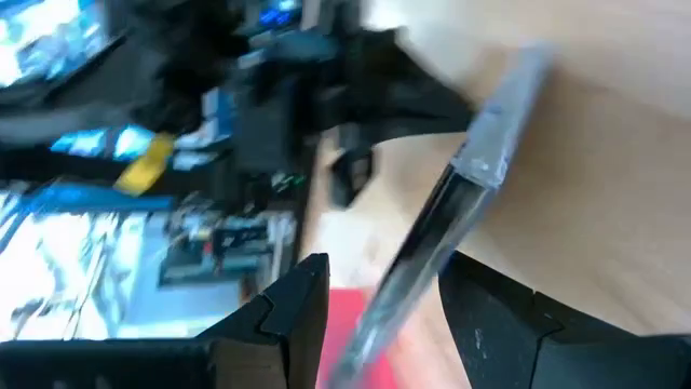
Q: Camera-to-point at (316, 222) range?
A: About 52.8 centimetres
Q: Estimate the distance that separates the point at (316, 222) and the point at (544, 105).
A: About 40.1 centimetres
Q: camera to the point at (362, 299) distance pls
A: About 36.0 centimetres
Q: distance the point at (612, 15) and the point at (607, 26)
A: About 0.4 centimetres
Q: Is the point at (402, 213) located more distant from the camera compared to the point at (612, 15)? (Y/N)
A: Y
